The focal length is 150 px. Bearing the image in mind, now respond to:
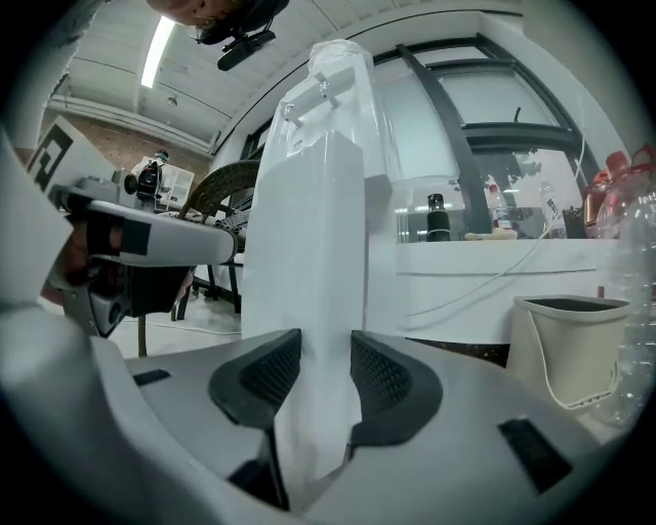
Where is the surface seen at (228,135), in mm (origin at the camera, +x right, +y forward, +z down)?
(-1854, 2168, -2297)

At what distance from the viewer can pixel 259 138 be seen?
2.173 m

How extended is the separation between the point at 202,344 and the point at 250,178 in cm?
59.6

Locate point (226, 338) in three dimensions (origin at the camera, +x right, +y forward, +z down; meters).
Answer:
(-0.409, 0.524, 0.329)

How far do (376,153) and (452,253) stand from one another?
1.174 ft

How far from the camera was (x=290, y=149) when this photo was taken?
0.330 meters

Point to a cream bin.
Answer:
[569, 344]

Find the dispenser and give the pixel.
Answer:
(309,257)

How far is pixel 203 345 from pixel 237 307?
0.437 metres

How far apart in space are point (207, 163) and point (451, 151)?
13.208ft

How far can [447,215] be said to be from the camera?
1.758 ft

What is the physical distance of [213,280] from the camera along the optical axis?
3.621 feet

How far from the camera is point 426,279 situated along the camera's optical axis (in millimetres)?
394

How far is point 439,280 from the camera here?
14.78 inches

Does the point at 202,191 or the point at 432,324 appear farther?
the point at 432,324

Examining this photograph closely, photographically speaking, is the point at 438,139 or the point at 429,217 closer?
the point at 429,217

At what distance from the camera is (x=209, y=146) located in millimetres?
2207

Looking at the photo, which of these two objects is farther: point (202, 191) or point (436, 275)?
point (436, 275)

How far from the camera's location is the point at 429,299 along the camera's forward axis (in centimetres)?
38.3
